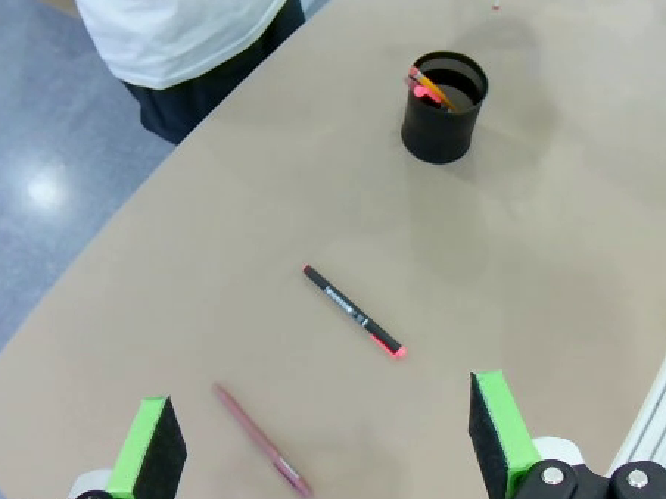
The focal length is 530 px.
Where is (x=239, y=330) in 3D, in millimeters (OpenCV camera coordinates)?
(-95, 82, 535)

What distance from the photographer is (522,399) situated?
498 mm

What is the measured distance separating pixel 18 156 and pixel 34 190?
19.3 cm

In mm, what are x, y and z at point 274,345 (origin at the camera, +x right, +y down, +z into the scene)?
(-58, 96, 529)

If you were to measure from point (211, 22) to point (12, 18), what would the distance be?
2.011 m

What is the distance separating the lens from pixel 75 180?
1.704 metres

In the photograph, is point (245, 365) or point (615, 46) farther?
point (615, 46)

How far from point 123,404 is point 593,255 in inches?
20.88

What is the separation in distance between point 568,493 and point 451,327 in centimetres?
44.1

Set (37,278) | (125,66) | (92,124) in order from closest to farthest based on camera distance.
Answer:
(125,66) < (37,278) < (92,124)

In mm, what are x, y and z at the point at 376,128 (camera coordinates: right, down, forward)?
(52, -142, 618)

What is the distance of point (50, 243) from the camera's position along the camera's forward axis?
1.618 meters

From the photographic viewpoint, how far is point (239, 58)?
0.861 metres

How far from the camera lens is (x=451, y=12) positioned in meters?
0.689

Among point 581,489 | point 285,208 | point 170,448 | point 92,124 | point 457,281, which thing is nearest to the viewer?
point 581,489

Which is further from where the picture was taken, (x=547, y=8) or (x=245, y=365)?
(x=547, y=8)

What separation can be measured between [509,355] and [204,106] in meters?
0.664

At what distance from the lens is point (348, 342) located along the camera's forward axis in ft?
1.730

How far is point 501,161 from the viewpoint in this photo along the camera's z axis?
0.598 metres

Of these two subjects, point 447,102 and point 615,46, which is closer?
point 447,102

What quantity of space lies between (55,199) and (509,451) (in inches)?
73.69

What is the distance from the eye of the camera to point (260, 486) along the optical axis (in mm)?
476

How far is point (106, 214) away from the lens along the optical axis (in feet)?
5.410
